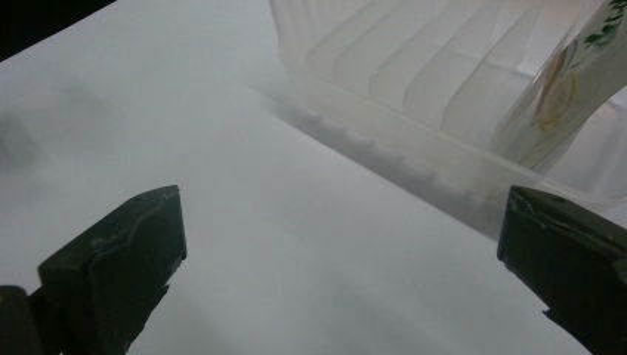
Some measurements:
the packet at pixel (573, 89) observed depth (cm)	14
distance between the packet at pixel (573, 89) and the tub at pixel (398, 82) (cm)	10
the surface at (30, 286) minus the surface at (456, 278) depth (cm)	4
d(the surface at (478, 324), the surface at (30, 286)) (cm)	29
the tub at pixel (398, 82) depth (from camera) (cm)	21
